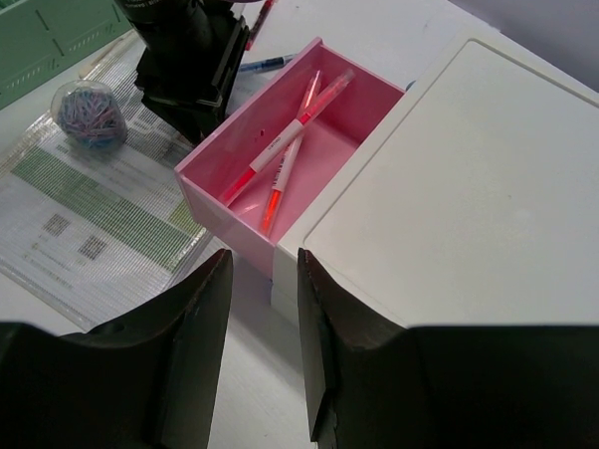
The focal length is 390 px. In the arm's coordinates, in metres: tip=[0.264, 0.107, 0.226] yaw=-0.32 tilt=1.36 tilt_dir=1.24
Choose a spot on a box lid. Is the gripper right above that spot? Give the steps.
Box lid: pixel (461, 215)
Going straight down, the gripper lands at: (260, 344)
Offset right in the picture ≈ 0.113 m
Offset up in the picture ≈ 0.049 m
Picture right, in the arm's axes = (cos(yaw), sin(yaw)) = (cos(-0.32), sin(-0.32)) = (0.949, -0.315)
Picture up, in the arm's axes = (-sin(yaw), cos(yaw)) = (0.315, 0.949)
Move = offset right * picture right + offset up * picture up = 0.113 * (0.949, -0.315) + 0.049 * (0.315, 0.949) = (0.123, 0.011) m
Target = tip + move = (0.264, 0.107) + (0.123, 0.011) = (0.387, 0.118) m
Distance to move = sqrt(0.123^2 + 0.011^2) = 0.123 m
Lined up (within 0.02 m)? 0.123 >= 0.02, so no
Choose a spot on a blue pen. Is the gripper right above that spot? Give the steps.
Blue pen: pixel (262, 68)
Going straight down, the gripper lands at: (260, 344)
Offset right in the picture ≈ -0.009 m
Offset up in the picture ≈ 0.315 m
Picture right, in the arm's axes = (cos(yaw), sin(yaw)) = (cos(-0.32), sin(-0.32)) = (0.949, -0.315)
Picture up, in the arm's axes = (-sin(yaw), cos(yaw)) = (0.315, 0.949)
Move = offset right * picture right + offset up * picture up = -0.009 * (0.949, -0.315) + 0.315 * (0.315, 0.949) = (0.091, 0.302) m
Target = tip + move = (0.264, 0.107) + (0.091, 0.302) = (0.355, 0.409) m
Distance to move = sqrt(0.091^2 + 0.302^2) = 0.315 m
Lined up (within 0.02 m)? 0.315 >= 0.02, so no
